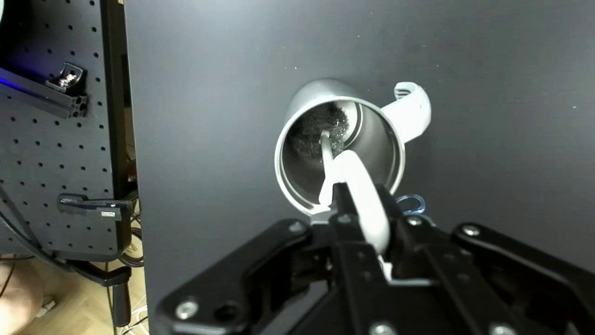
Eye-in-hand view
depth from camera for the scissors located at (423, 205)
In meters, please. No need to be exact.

0.47 meters

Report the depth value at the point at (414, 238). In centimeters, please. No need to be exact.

12 centimeters

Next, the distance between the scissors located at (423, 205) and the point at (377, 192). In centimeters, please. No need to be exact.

35 centimeters

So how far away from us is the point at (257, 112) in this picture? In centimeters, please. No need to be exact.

45 centimeters

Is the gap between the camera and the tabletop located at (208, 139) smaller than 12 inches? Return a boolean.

false

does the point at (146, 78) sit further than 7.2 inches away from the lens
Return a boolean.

true

